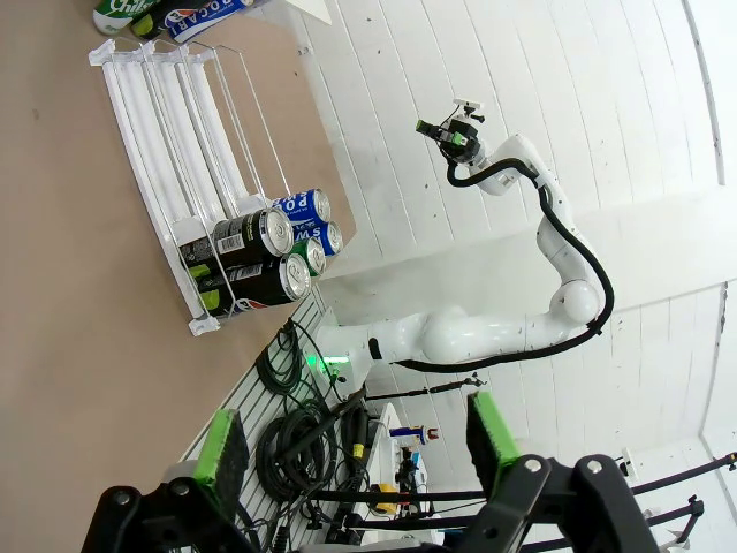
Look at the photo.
### Tell me how far into the scene point x=320, y=341 sits, measured from the camera. Measure in centimeters. Just the number.
107.1

### Measure how far point x=622, y=514 and point x=463, y=287 are from each other. Measure in centimeters. Just the number.
209.7

### what depth is point x=622, y=514 at
Measure in centimeters. Just the number.
7.1

